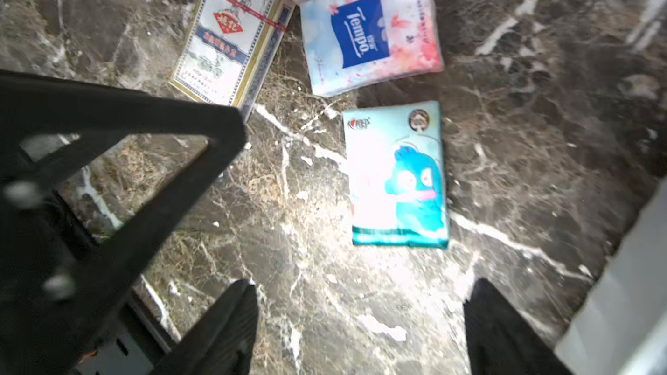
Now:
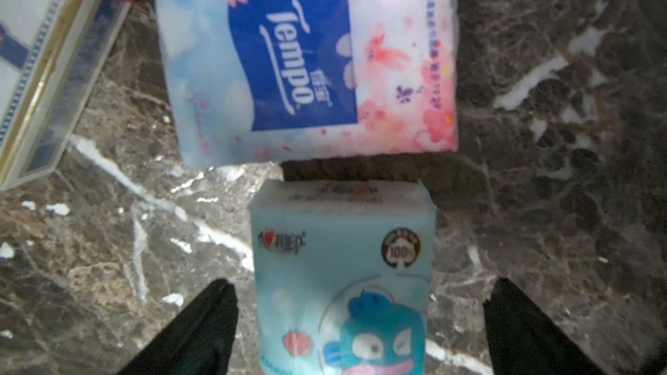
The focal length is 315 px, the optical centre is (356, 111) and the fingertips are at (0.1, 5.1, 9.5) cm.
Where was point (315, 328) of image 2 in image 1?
[377, 171]
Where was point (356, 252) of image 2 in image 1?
[395, 124]
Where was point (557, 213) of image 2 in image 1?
[530, 115]
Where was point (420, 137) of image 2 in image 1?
[420, 59]
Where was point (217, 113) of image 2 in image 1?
[327, 63]
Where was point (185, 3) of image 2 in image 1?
[313, 18]
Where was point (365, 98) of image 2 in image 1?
[392, 44]
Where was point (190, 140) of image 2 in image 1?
[315, 78]
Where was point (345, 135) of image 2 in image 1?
[385, 63]
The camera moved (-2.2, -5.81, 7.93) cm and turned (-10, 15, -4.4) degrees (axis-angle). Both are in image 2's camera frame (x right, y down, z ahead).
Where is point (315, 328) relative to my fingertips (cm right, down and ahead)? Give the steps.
Match in image 1: (377, 171)
Lens distortion: small
Corrected for the turn = (377, 171) rotated by (10, -15, 4.4) degrees = (291, 114)
Parallax in y = 114 - 328 = -214 px
Pixels from centre = 114 - 111 = 3 px
Depth = (focal length · move down - pixels from centre · move ahead) / parallax = (315 · (-5.81) - 3 · 7.93) / (-214) = (-1830.15 - 23.79) / (-214) = -1853.94 / (-214) = 8.7 cm
Right of the camera ≈ -1.1 cm
Down from the camera ≈ 5.5 cm
From the fingertips = (right, down, depth) - fingertips = (-1.1, 5.5, 8.7) - (0.1, 5.1, 9.5) = (-1.2, 0.4, -0.8) cm
Is that point where the fingertips would close? yes
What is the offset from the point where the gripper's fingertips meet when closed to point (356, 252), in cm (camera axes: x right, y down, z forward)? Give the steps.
Match in image 1: (395, 124)
Lens distortion: small
Corrected for the turn = (395, 124) rotated by (10, -15, 4.4) degrees = (313, 68)
Parallax in y = 68 - 252 = -184 px
Pixels from centre = 68 - 111 = -43 px
Depth = (focal length · move down - pixels from centre · move ahead) / parallax = (315 · (-5.81) - (-43) · 7.93) / (-184) = (-1830.15 - (-340.99)) / (-184) = -1489.16 / (-184) = 8.1 cm
Right of the camera ≈ 0.0 cm
Down from the camera ≈ 3.4 cm
From the fingertips = (right, down, depth) - fingertips = (0.0, 3.4, 8.1) - (0.1, 5.1, 9.5) = (-0.1, -1.7, -1.4) cm
Is that point where the fingertips would close? no
